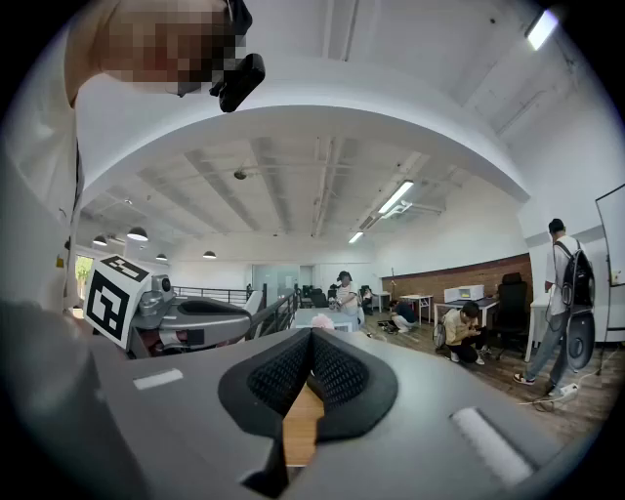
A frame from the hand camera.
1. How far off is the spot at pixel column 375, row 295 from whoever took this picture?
Roughly 558.9 centimeters
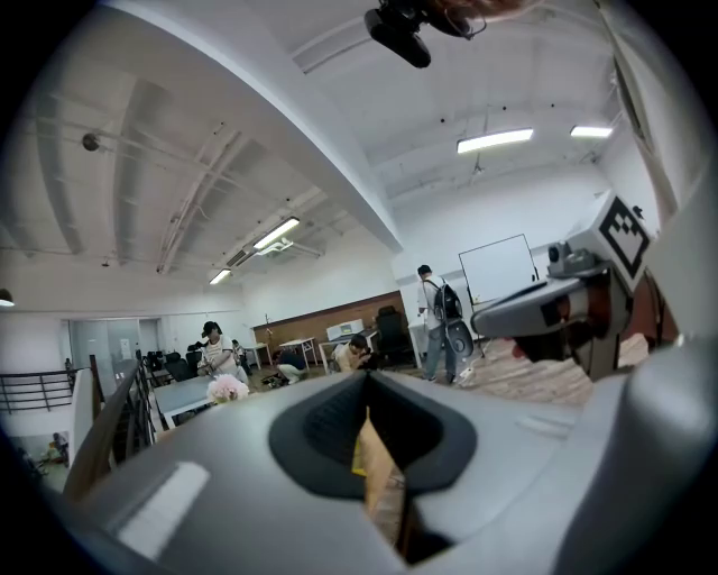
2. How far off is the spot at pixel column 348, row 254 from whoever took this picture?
Roughly 381.9 centimeters
